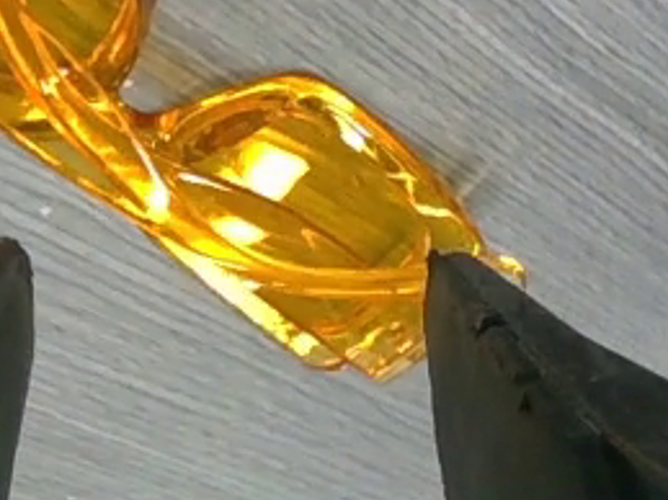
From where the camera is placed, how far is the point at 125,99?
0.183 m

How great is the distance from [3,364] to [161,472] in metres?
0.127

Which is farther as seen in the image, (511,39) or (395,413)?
(395,413)

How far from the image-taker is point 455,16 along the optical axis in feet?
0.614

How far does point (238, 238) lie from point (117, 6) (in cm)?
5.1

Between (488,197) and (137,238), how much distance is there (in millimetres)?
67

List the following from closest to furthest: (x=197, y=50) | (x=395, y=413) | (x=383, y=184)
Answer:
(x=197, y=50) → (x=383, y=184) → (x=395, y=413)

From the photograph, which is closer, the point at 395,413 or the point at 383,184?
the point at 383,184

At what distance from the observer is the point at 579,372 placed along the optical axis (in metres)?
0.104

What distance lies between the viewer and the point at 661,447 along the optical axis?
8.5cm

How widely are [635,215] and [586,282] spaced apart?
0.062ft

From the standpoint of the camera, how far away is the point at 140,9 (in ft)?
0.555

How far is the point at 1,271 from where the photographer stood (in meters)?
0.132

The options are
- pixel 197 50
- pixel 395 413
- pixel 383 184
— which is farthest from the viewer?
pixel 395 413

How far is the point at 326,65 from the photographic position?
0.189m

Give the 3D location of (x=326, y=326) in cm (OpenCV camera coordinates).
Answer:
(-0.2, 1.4, 21.9)

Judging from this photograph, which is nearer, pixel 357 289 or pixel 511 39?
pixel 511 39

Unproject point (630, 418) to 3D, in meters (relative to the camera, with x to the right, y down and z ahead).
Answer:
(0.023, 0.013, 0.093)

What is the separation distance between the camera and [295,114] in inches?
7.50

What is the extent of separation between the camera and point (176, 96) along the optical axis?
0.609 feet

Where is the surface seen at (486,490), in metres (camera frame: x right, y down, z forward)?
(0.015, 0.024, 0.118)

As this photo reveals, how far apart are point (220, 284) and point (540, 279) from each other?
6.9 cm
